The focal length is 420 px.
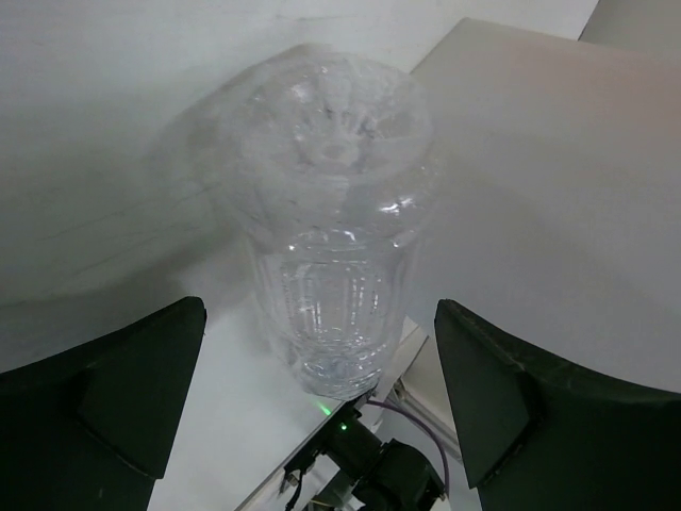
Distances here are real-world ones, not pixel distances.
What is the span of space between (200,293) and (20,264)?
6.9 cm

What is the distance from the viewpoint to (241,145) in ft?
0.38

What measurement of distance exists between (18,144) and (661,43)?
0.56 meters

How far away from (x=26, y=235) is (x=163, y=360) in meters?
0.05

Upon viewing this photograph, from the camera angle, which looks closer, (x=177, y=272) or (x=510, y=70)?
(x=177, y=272)

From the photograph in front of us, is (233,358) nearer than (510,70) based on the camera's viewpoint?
No

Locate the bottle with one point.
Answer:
(338, 224)

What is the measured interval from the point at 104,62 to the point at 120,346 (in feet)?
0.21

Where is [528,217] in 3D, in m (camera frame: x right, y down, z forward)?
(0.073, -0.015, 0.154)

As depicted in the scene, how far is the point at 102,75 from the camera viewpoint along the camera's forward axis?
88 millimetres

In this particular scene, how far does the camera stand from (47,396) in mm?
71

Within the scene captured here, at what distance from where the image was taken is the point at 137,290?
134 millimetres

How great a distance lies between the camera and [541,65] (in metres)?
0.17

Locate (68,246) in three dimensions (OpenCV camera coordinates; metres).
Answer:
(-0.067, -0.003, 0.106)

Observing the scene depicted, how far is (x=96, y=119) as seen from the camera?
3.65 inches

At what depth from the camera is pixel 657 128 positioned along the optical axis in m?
0.14

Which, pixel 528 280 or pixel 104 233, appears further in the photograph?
pixel 528 280

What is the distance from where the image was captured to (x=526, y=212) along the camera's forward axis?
155 millimetres
